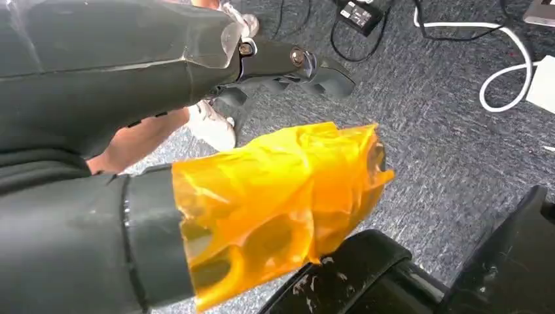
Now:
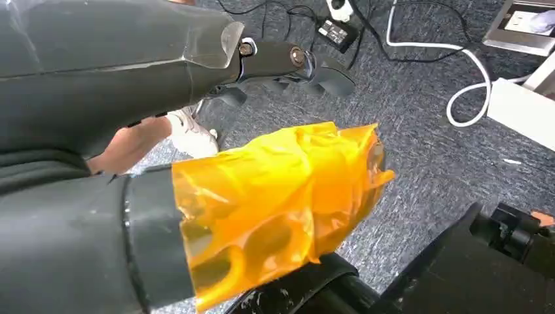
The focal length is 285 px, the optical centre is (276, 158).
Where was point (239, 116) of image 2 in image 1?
[256, 103]
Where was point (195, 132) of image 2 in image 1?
[212, 119]
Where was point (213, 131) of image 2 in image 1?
[230, 118]
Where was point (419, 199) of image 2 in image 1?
[447, 189]
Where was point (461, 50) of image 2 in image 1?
[499, 28]
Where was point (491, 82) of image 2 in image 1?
[533, 62]
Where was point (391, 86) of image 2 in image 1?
[418, 70]
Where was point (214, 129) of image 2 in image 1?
[232, 117]
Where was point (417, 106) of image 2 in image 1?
[447, 91]
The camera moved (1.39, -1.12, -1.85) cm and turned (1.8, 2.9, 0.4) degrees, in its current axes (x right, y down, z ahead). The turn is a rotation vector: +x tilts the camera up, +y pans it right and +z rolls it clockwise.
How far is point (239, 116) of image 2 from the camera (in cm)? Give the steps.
Match in image 1: (256, 103)
Lens distortion: small
Without the rotation = (256, 103) rotated by (-1.8, -2.9, -0.4) degrees = (241, 112)
Disparity in y = 112 − 116 = -4 px, too small to triangulate
Depth by eye ≈ 110.6 cm
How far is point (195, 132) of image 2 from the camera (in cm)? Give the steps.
Match in image 1: (212, 119)
Lens distortion: small
Without the rotation = (212, 119) rotated by (-1.8, -2.9, -0.4) degrees = (197, 128)
Disparity in y = 128 − 132 = -4 px, too small to triangulate
Depth by eye ≈ 105.4 cm
